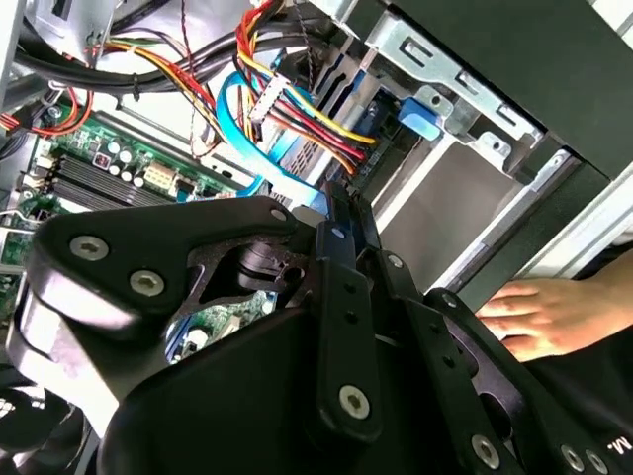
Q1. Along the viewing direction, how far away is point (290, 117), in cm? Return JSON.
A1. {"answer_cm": 14.9}

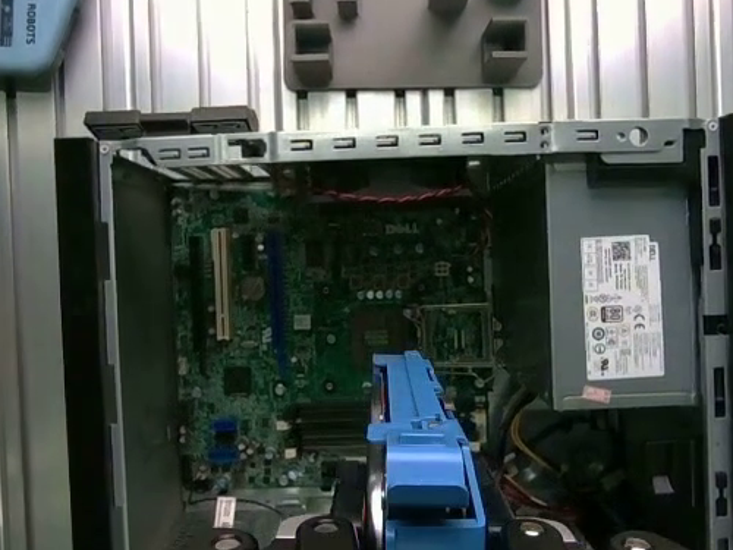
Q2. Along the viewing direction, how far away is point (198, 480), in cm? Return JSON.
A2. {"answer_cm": 46.0}

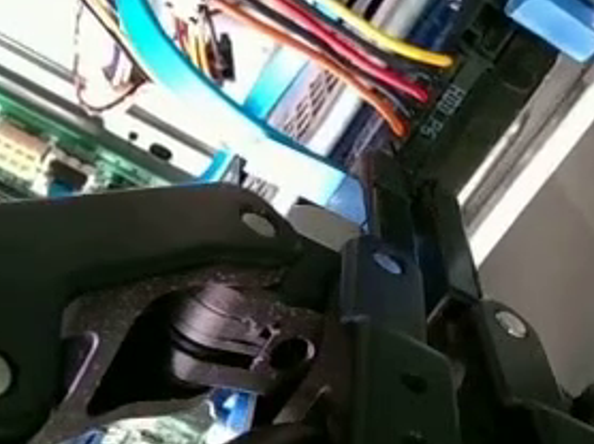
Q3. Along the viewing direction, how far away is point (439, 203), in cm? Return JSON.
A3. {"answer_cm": 15.4}

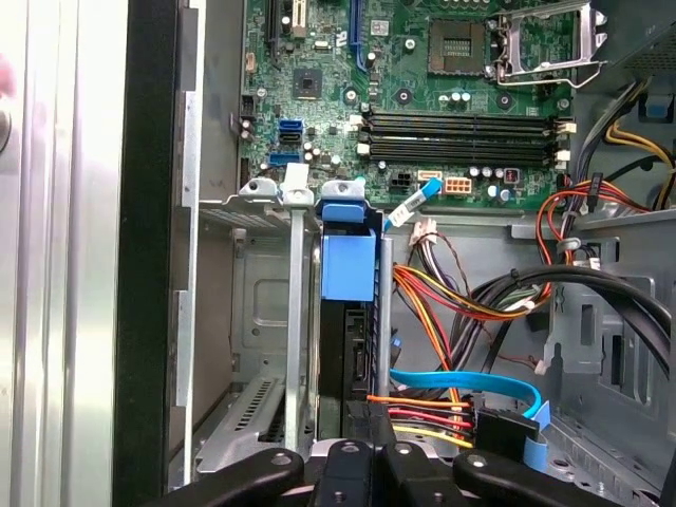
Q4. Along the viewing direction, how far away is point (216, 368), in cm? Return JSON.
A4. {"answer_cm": 26.5}

